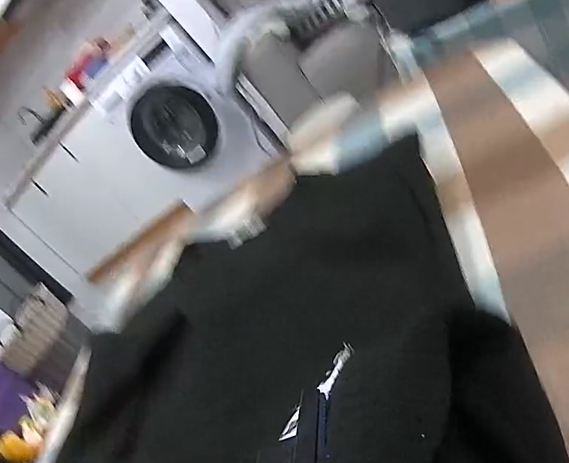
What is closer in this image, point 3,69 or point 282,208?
point 282,208

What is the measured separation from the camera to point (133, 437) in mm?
380

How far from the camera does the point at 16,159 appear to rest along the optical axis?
3.44 meters

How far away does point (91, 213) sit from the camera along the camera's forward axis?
123.22 inches

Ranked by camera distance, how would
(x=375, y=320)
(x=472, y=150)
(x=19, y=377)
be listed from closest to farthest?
(x=375, y=320) < (x=472, y=150) < (x=19, y=377)

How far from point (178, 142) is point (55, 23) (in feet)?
5.15

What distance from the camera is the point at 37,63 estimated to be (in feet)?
10.01

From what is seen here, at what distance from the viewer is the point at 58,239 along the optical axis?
11.048 ft

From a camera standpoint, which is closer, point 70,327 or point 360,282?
point 360,282

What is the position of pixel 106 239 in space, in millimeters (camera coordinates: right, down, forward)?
(-1334, 34, 3262)

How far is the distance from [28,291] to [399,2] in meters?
3.33

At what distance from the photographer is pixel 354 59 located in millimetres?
1833

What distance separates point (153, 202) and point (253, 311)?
2699mm

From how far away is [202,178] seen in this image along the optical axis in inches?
105.75

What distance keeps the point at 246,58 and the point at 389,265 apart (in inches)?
70.22

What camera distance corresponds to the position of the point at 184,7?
2.09 m

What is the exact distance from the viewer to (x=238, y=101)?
2.29 metres

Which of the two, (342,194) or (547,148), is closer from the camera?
(547,148)

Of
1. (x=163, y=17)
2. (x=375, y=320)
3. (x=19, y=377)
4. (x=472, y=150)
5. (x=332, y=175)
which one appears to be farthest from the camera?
(x=163, y=17)

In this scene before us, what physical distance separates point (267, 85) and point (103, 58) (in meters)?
1.17

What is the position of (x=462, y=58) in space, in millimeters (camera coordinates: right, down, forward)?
(231, -239, 557)

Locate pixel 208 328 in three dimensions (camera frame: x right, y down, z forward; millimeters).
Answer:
(-71, 88, 416)

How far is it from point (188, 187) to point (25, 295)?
1.70 meters
